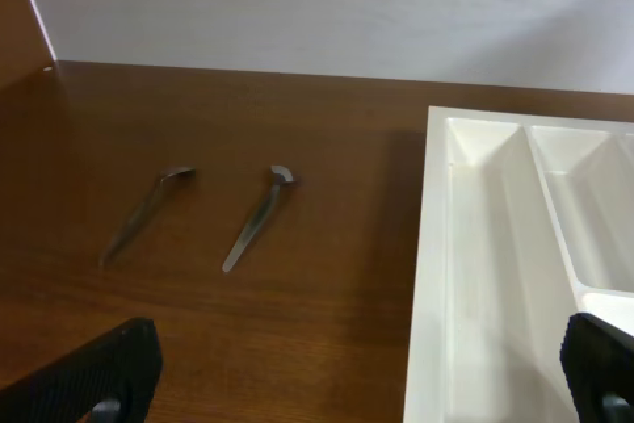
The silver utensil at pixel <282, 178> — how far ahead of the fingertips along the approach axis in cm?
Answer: 30
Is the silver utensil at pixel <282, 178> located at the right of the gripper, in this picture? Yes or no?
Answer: no
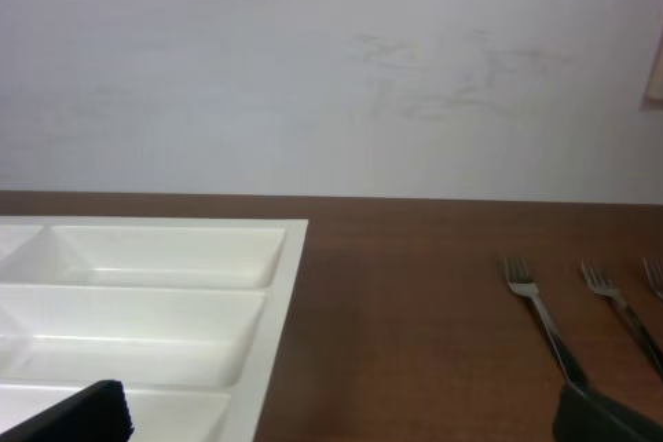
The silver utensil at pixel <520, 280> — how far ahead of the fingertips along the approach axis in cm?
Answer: 31
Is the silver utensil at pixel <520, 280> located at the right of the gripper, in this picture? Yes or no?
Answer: yes
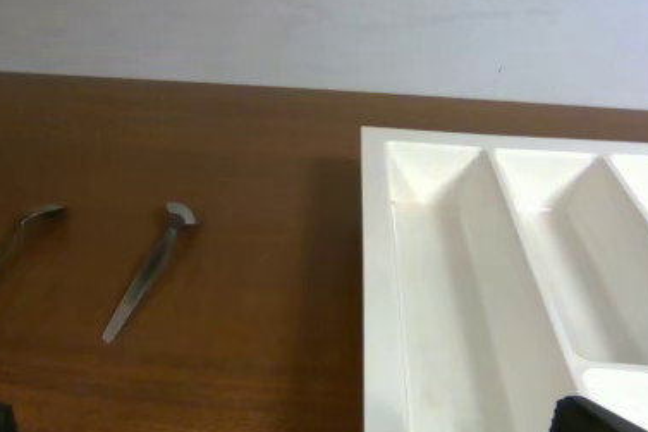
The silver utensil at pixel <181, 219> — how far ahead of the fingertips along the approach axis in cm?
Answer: 30
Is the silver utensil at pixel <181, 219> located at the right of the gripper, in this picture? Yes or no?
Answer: no
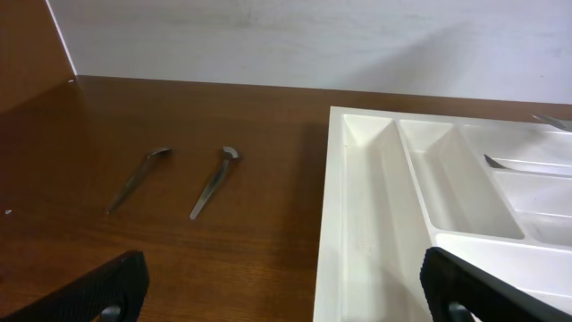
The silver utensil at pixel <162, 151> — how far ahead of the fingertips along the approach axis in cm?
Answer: 31
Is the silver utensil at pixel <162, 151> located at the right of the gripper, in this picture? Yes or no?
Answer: no
